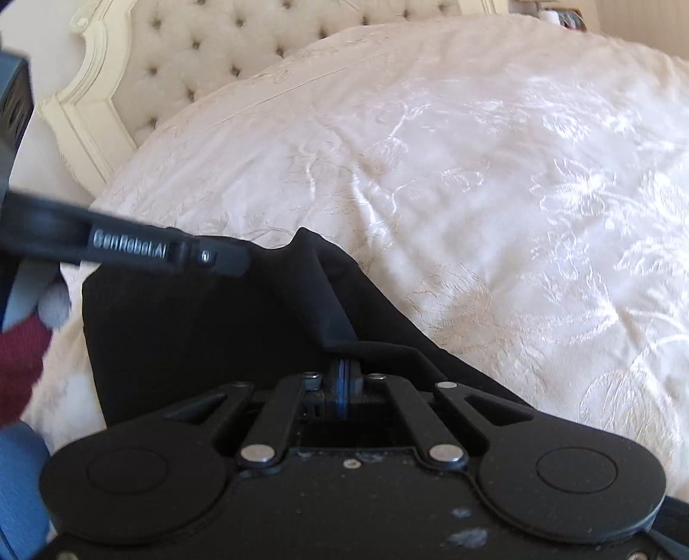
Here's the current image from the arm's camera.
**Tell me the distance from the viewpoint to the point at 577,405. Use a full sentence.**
Looking through the camera, the point at 577,405 is about 0.104 metres away.

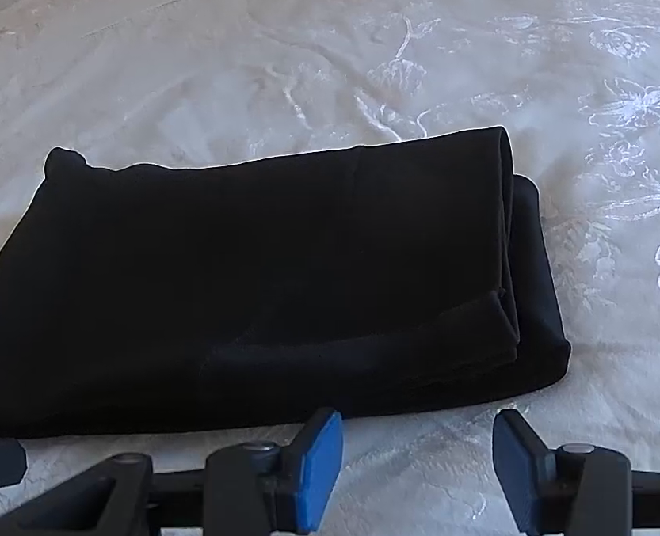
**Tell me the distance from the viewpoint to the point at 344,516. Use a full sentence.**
Looking through the camera, the point at 344,516 is about 0.189 metres away.

